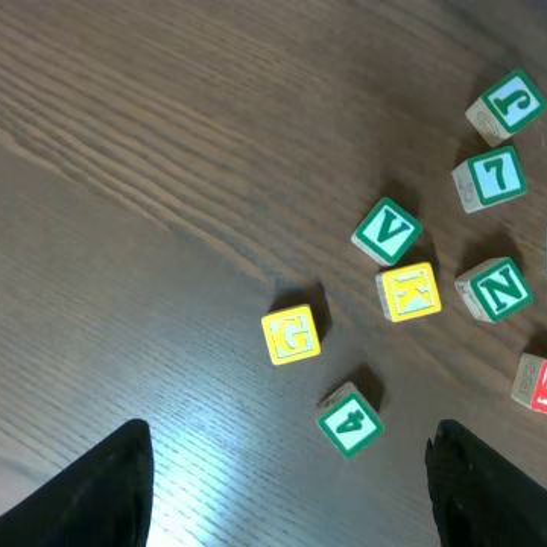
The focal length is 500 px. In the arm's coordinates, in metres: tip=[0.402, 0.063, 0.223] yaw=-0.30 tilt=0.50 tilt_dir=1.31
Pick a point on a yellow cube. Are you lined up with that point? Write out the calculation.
Yellow cube: pixel (287, 325)
Going straight down, the gripper lands at: (289, 344)
Error right in the picture ≈ -0.001 m
Error up in the picture ≈ 0.011 m
Picture right, in the arm's axes = (cos(yaw), sin(yaw)) = (cos(-0.30), sin(-0.30)) = (0.955, -0.296)
Picture up, in the arm's axes = (-sin(yaw), cos(yaw)) = (0.296, 0.955)
Move = error right × picture right + error up × picture up = -0.001 × (0.955, -0.296) + 0.011 × (0.296, 0.955) = (0.002, 0.011) m
New position = tip + move = (0.402, 0.063) + (0.002, 0.011) = (0.404, 0.074) m
Length of the move = √(0.002² + 0.011²) = 0.011 m
Lined up (within 0.02 m)? 0.011 < 0.02, so yes
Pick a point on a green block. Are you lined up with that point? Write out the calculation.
Green block: pixel (389, 230)
Going straight down, the gripper lands at: (289, 344)
Error right in the picture ≈ 0.059 m
Error up in the picture ≈ 0.070 m
Picture right, in the arm's axes = (cos(yaw), sin(yaw)) = (cos(-0.30), sin(-0.30)) = (0.955, -0.296)
Picture up, in the arm's axes = (-sin(yaw), cos(yaw)) = (0.296, 0.955)
Move = error right × picture right + error up × picture up = 0.059 × (0.955, -0.296) + 0.070 × (0.296, 0.955) = (0.077, 0.049) m
New position = tip + move = (0.402, 0.063) + (0.077, 0.049) = (0.479, 0.112) m
Length of the move = √(0.077² + 0.049²) = 0.091 m
Lined up (within 0.02 m)? 0.091 ≥ 0.02, so no
